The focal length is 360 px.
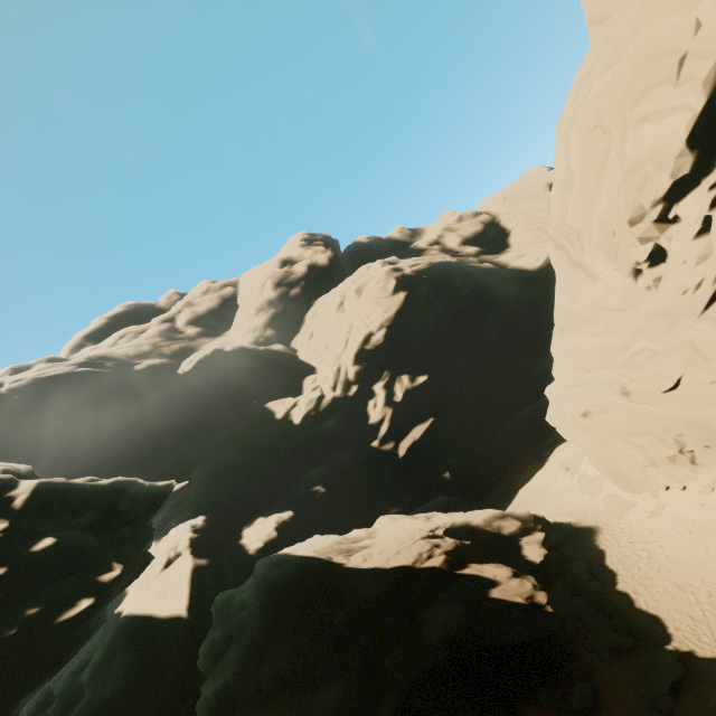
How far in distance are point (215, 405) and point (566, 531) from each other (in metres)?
55.1

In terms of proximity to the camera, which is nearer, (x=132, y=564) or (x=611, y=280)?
(x=132, y=564)

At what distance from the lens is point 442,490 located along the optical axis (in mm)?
45500

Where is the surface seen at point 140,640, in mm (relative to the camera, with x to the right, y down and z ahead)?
(-18529, 24054, 30484)

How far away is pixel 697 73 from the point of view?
1492cm

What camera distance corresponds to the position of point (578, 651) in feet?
47.3

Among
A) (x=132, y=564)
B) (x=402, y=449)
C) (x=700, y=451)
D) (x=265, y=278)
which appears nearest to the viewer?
(x=132, y=564)

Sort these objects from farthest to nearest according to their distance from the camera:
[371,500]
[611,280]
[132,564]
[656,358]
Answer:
[371,500] > [611,280] > [656,358] > [132,564]

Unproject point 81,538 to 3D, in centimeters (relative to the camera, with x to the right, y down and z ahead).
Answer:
(-914, 596, 1181)

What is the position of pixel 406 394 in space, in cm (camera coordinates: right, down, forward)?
(716, 535, 5269)

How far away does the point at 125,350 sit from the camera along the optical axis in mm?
72062

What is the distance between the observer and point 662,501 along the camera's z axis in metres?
20.0

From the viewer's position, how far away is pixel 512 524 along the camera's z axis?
2145 centimetres

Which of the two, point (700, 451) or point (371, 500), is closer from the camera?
point (700, 451)

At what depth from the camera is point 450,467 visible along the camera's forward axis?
47750 millimetres

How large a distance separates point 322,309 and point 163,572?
44.1 meters

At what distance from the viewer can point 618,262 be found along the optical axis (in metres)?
21.1

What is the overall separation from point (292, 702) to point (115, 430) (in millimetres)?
56188

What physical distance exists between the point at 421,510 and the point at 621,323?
136 feet

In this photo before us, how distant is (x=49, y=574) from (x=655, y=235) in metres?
29.1

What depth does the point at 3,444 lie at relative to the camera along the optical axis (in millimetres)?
53906

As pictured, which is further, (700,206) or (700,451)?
(700,451)

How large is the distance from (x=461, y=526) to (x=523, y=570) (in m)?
4.28
